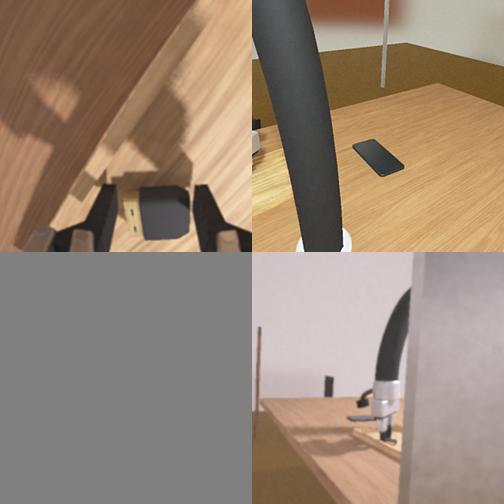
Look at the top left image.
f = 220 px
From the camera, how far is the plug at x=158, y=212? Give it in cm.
The plug at x=158, y=212 sits about 10.0 centimetres away.

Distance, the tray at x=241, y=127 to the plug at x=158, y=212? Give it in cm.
~5.7 centimetres

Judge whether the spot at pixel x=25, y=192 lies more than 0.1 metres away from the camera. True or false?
true

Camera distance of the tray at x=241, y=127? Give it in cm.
9.2 centimetres.

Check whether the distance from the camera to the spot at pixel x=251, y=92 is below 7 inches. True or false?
true

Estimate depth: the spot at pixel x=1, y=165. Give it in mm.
It's 123 millimetres away.

